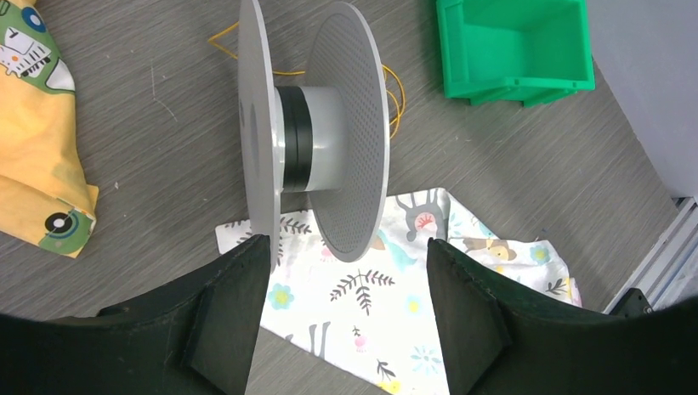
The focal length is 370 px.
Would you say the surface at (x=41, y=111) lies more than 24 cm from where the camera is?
Yes

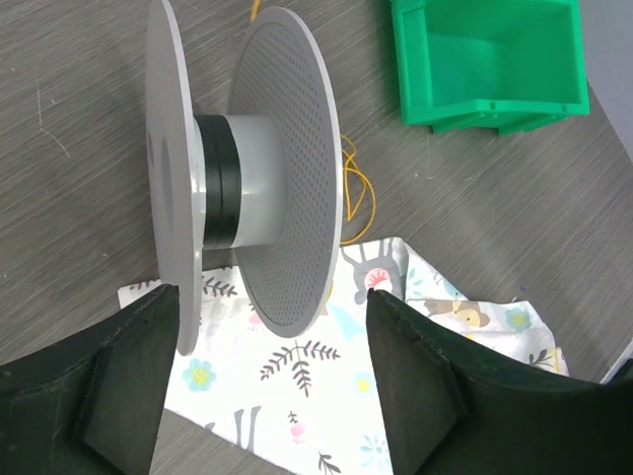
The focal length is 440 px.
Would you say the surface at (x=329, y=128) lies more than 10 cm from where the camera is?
Yes

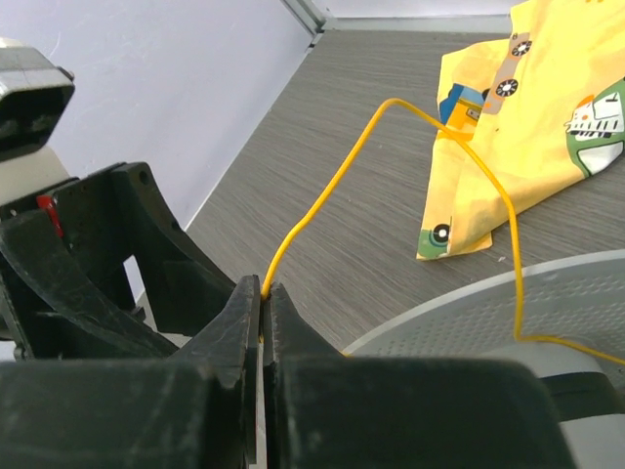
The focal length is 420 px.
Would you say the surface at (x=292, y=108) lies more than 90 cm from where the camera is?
No

